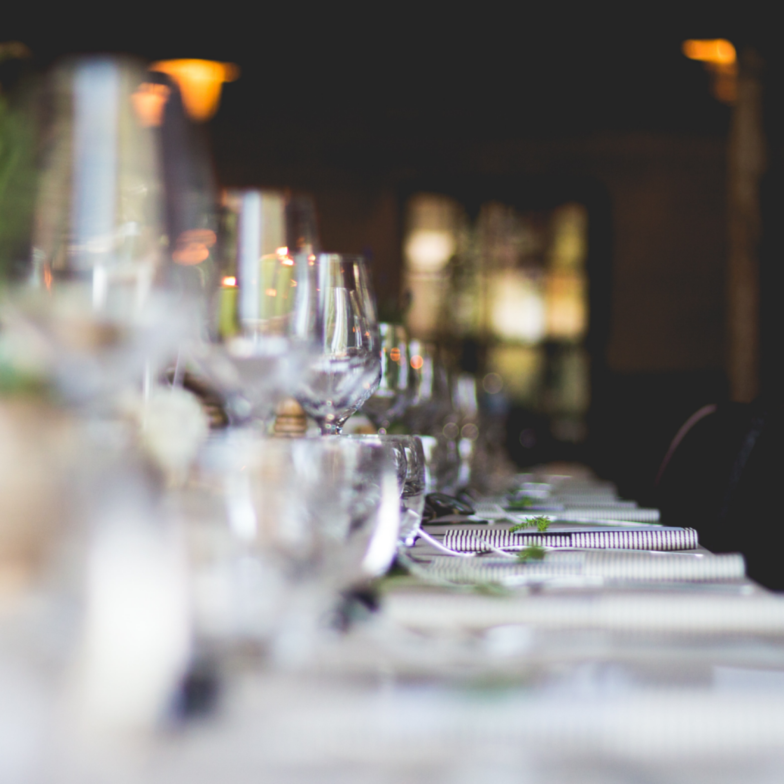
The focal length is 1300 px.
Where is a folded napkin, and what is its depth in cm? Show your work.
Position in the image: (588, 567)
Endpoints: (409, 567), (743, 567)
Apparent span = 743 - 409 = 334 px
True span: about 21.6 cm
Depth = focal length * true span / apparent span = 1300 * 21.6 / 334 = 84.1 cm
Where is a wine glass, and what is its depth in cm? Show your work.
Position in the image: (255, 309)
Endpoints: (252, 419), (257, 191)
Apparent span = sqrt((257 - 252)^2 + (419 - 191)^2) = 228 px
True span: about 15.5 cm
Depth = focal length * true span / apparent span = 1300 * 15.5 / 228 = 88.4 cm
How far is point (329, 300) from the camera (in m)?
0.917
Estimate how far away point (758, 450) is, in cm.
100.6
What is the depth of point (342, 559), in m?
0.785
